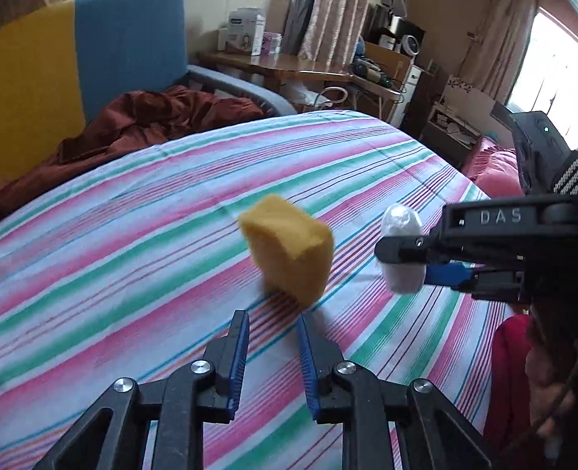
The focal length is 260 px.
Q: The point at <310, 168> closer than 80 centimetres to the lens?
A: Yes.
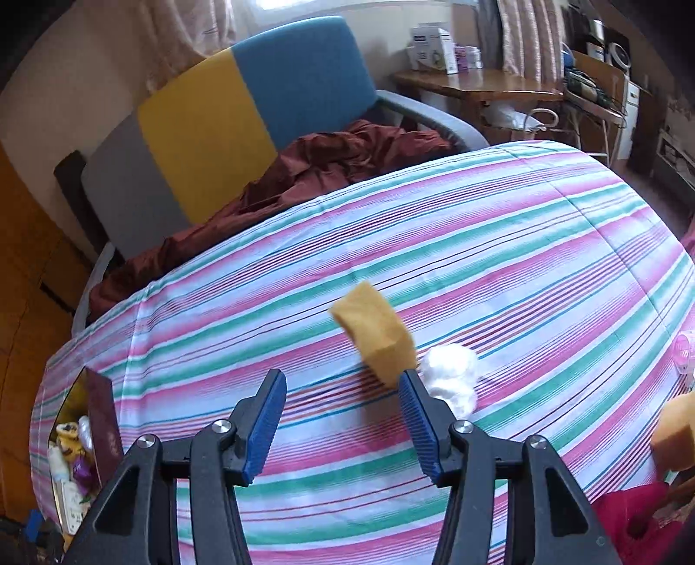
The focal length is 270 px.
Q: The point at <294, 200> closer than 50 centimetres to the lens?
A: Yes.
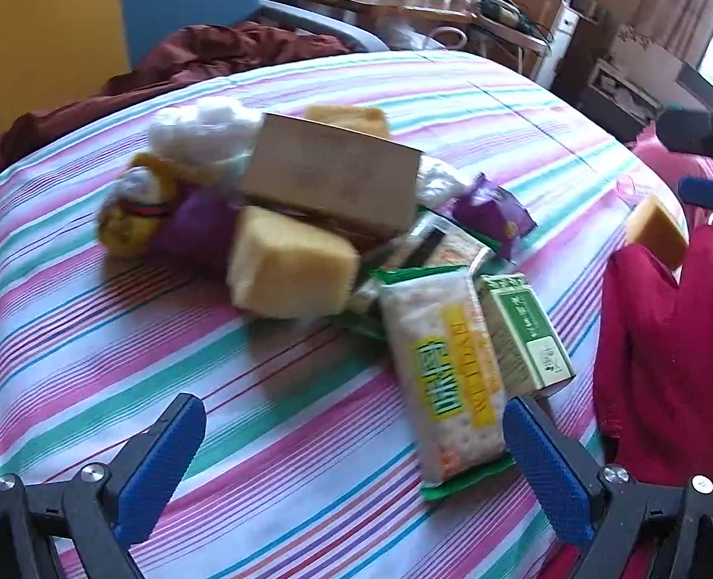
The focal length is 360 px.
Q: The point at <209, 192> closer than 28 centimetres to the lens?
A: Yes.
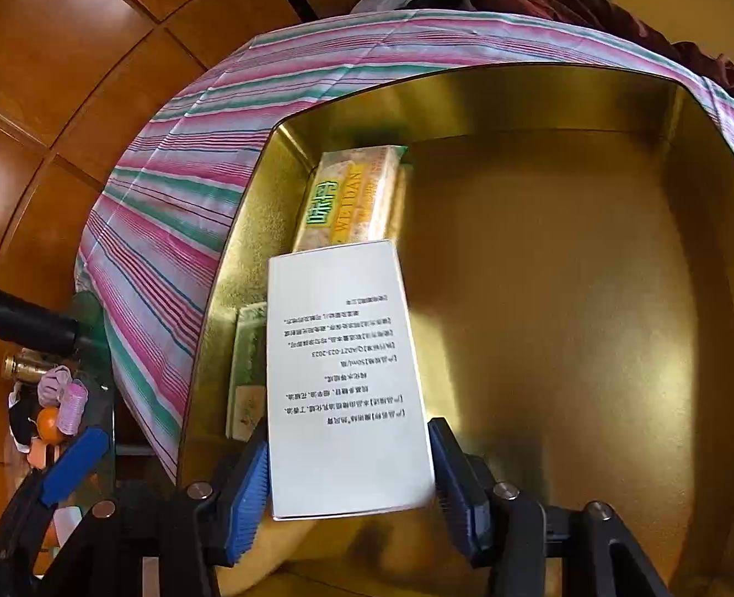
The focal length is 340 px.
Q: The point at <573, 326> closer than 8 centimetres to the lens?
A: No.
